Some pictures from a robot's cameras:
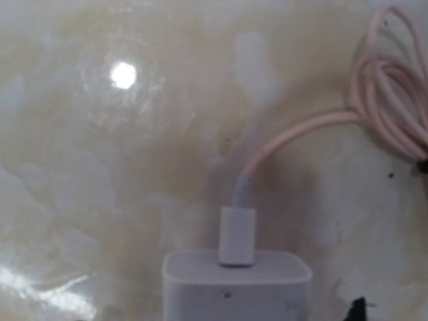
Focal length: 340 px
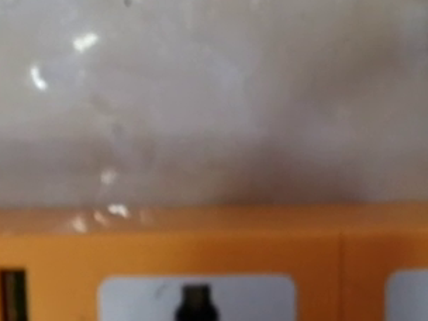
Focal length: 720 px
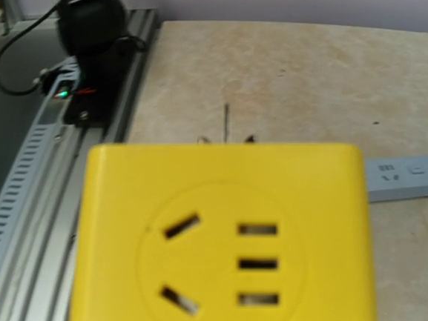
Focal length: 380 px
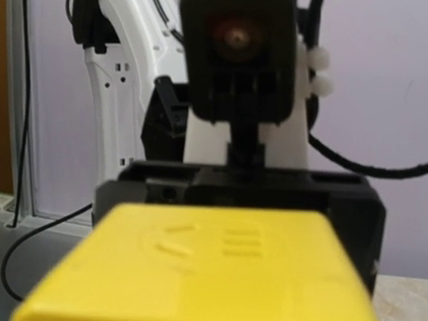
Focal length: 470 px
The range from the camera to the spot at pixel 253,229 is 10.3 cm.
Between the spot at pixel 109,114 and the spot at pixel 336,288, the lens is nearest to the spot at pixel 336,288.
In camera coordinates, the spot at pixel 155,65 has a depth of 34.1 cm.
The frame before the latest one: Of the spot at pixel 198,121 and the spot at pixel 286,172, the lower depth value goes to the spot at pixel 286,172.
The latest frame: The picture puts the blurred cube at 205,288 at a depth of 7.6 cm.
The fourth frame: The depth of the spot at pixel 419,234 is 75.3 cm.
